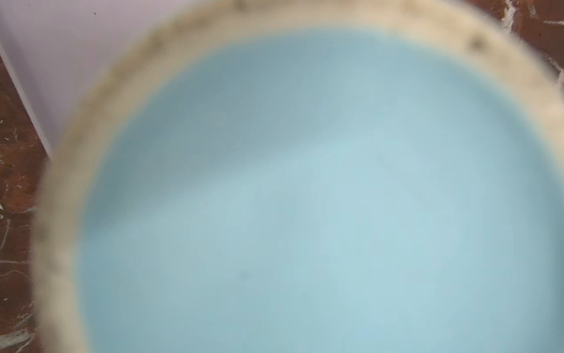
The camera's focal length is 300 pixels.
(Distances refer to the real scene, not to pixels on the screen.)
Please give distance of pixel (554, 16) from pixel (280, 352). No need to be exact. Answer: Roughly 0.40 m.
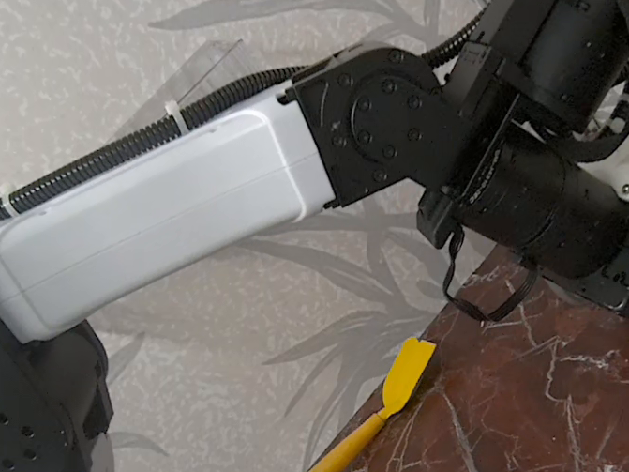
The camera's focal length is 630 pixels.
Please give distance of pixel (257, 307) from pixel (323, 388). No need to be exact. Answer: Roughly 0.14 m.
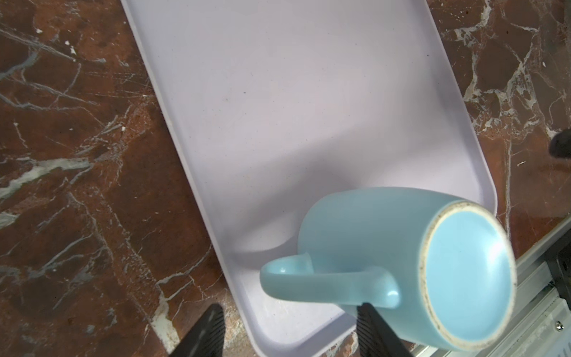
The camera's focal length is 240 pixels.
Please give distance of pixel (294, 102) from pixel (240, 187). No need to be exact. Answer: Roughly 0.08 m.
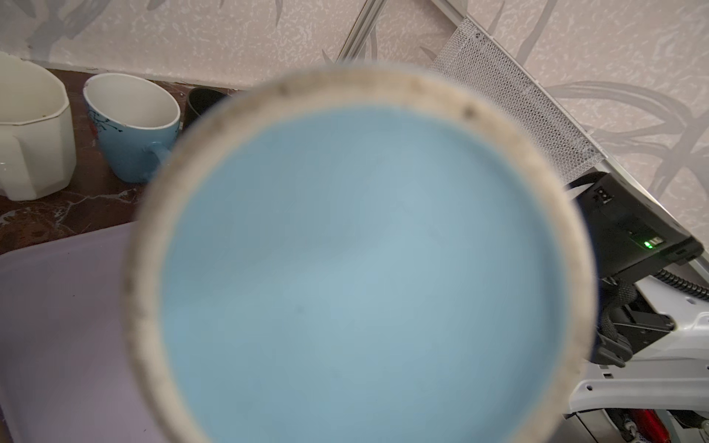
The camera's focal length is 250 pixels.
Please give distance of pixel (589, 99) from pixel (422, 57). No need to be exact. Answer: Roughly 0.37 m.
